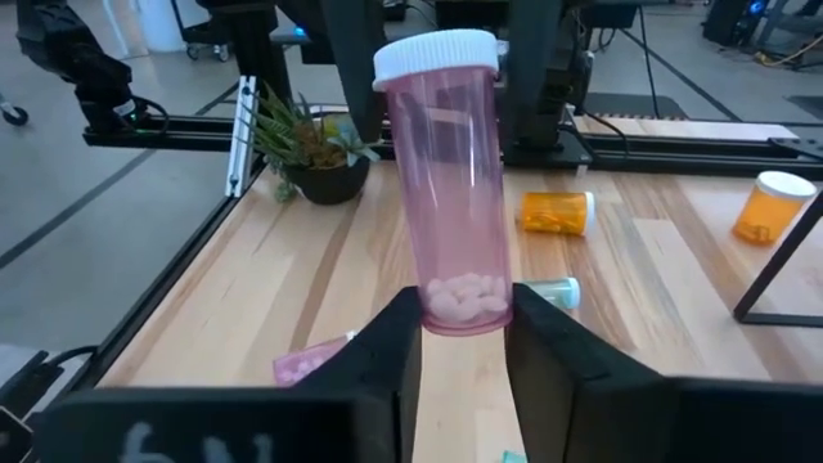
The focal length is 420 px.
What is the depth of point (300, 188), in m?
0.465
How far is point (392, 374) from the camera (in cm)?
6.6
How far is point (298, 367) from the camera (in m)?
0.293
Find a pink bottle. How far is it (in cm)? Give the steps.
Location: (449, 193)
Endpoints: (434, 32), (450, 335)
Size in the image = √((450 - 434)² + (335 - 32)²) = 303 px
Actual size ≈ 6.5 cm
Distance = focal length × actual size / size in the image = 420 × 6.5 / 303 = 9.0 cm
